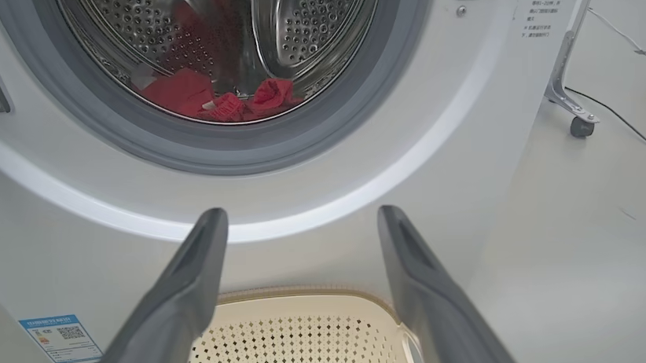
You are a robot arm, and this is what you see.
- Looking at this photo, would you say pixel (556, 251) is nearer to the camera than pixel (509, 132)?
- no
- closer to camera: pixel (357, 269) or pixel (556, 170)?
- pixel (357, 269)
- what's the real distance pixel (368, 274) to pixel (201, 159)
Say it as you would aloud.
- twenty-five centimetres
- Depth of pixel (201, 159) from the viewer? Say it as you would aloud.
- thirty-three centimetres
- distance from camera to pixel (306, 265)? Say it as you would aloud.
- forty-three centimetres
